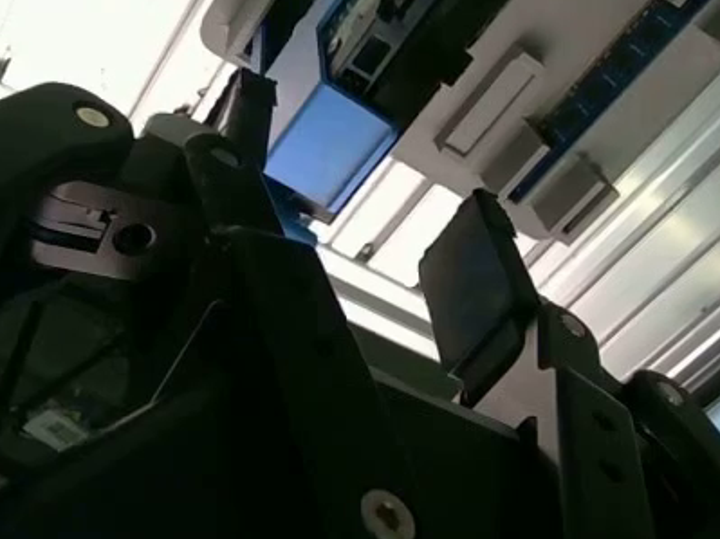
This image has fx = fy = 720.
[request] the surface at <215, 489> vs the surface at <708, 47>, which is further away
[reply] The surface at <708, 47>
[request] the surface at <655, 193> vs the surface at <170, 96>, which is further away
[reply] The surface at <655, 193>
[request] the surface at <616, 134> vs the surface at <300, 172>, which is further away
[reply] The surface at <616, 134>
